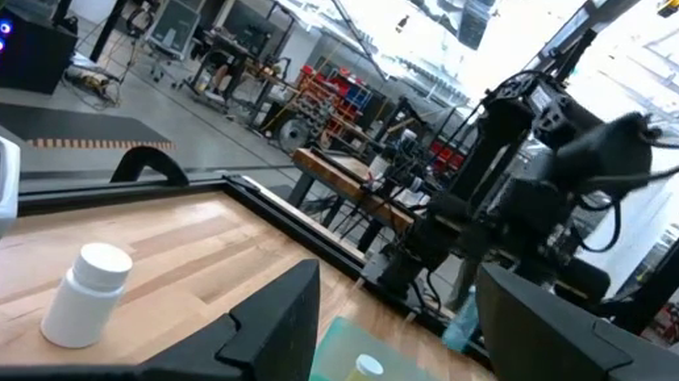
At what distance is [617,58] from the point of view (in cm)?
403.7

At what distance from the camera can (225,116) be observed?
520.7 cm

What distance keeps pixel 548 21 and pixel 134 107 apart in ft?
13.543

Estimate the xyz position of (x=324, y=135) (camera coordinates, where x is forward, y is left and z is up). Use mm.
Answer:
(4575, 151, 575)

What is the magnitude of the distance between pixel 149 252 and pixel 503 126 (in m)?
0.566

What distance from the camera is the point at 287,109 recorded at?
4.814 meters

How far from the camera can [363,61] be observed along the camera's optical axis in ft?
16.594

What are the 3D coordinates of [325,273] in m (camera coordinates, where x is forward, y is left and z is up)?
(0.728, 0.023, -0.143)

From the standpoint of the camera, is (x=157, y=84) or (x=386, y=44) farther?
(x=157, y=84)

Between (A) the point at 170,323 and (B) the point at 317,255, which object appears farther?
(B) the point at 317,255

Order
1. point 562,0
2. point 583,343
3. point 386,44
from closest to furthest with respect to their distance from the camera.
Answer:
point 583,343, point 562,0, point 386,44

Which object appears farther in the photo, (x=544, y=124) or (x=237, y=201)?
(x=237, y=201)

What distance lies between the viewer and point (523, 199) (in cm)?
38.8

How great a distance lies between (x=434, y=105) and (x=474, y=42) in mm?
808

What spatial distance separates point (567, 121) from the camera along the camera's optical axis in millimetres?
453

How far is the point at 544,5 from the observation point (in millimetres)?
3954

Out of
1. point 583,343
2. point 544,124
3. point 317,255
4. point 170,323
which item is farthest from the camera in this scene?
point 317,255

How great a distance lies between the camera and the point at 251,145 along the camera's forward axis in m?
5.106

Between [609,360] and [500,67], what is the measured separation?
519.5 cm

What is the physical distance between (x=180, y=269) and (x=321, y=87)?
4.416m

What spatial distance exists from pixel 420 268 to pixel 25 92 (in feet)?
11.569

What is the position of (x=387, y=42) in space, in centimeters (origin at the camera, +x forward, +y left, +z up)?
(498.2, -56.5, 170.9)

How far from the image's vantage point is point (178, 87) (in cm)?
539.4
